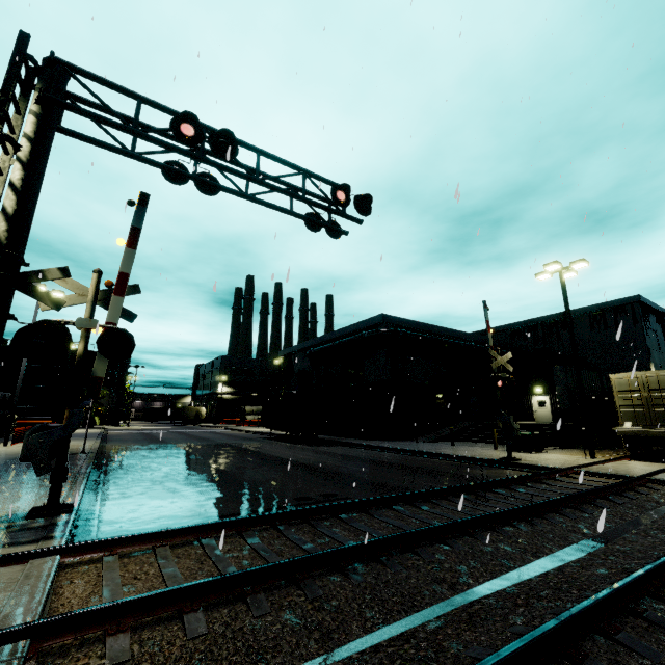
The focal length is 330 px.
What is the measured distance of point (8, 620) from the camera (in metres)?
3.11

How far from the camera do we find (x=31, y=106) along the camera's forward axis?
6449 mm

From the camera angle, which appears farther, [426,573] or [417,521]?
[417,521]

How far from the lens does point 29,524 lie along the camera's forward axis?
590 centimetres

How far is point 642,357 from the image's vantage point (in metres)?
37.4

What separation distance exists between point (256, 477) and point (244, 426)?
48.4 metres

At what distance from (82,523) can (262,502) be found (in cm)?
376

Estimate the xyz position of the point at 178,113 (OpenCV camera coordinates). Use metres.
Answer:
(-3.58, -5.08, 7.72)

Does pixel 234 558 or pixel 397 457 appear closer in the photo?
pixel 234 558

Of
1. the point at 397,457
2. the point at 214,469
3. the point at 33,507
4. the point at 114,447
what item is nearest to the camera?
the point at 33,507

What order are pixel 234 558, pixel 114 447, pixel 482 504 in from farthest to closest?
pixel 114 447 > pixel 482 504 > pixel 234 558

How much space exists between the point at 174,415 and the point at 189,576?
67.7 m

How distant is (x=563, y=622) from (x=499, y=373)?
14254 millimetres

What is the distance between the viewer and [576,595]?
3980 millimetres

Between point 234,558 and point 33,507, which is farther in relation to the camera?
point 33,507

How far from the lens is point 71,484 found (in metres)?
9.12

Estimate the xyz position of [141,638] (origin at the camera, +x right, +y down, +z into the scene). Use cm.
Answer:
(-179, 287, 312)

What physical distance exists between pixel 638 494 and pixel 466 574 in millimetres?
8350

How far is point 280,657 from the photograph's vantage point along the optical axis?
3051mm

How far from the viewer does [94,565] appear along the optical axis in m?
4.63

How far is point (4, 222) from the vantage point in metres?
5.83

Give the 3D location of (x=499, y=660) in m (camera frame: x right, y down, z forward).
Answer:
(1.28, 2.52, 2.55)

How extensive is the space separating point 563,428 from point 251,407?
52621mm
